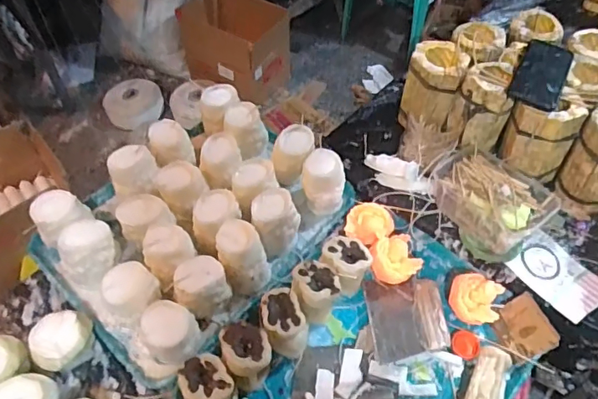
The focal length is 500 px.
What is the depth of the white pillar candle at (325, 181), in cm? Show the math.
Edge pixels: (322, 147), (322, 215)
Actual size across the view ≈ 11.1 cm
Size in pixels = 215 − 147 = 68 px
Depth = focal length × actual size / size in pixels = 500 × 11.1 / 68 = 81.6 cm
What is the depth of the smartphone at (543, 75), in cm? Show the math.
Edge pixels: (554, 44), (530, 106)
Actual size across the view ≈ 10.5 cm
Size in pixels = √((554 − 530)² + (106 − 44)²) = 66 px
Depth = focal length × actual size / size in pixels = 500 × 10.5 / 66 = 79.5 cm
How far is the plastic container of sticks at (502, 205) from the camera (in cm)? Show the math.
Edge pixels: (442, 158), (526, 239)
Actual size across the view ≈ 18.1 cm
Size in pixels = √((526 − 442)² + (239 − 158)²) = 117 px
Depth = focal length × actual size / size in pixels = 500 × 18.1 / 117 = 77.4 cm
